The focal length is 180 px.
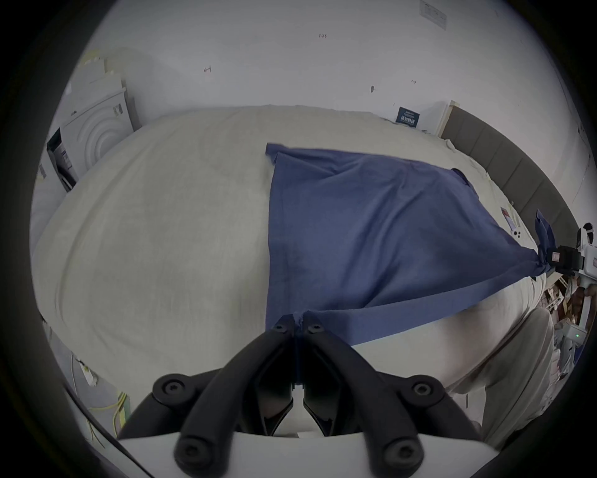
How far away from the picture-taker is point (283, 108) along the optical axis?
0.702 meters

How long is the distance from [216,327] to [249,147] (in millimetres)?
385

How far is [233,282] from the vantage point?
18.6 cm

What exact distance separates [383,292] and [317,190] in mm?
177

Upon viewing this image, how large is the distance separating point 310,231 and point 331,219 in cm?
3.7

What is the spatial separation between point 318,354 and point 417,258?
0.212m

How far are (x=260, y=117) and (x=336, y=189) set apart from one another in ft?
1.711

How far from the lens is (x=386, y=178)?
12.14 inches

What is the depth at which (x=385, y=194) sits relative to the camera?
10.78 inches

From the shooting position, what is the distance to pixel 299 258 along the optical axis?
201mm

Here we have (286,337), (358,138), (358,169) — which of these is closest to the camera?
(286,337)

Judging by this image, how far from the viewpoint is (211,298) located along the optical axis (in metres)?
0.172

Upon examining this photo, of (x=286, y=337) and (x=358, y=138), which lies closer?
(x=286, y=337)

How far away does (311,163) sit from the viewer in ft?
1.053

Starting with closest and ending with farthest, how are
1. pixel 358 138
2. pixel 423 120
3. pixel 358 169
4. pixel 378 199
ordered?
pixel 378 199 → pixel 358 169 → pixel 358 138 → pixel 423 120

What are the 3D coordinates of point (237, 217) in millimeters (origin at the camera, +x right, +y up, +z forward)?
(-89, 33, 243)

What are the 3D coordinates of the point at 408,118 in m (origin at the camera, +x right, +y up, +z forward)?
(0.744, 0.825, 0.859)

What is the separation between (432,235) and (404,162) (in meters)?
0.240

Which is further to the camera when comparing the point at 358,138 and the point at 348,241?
the point at 358,138

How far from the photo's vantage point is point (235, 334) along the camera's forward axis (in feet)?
0.502

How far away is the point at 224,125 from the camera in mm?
486

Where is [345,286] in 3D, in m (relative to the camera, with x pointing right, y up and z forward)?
(0.050, -0.050, 0.181)

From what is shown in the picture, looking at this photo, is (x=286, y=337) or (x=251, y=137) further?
(x=251, y=137)
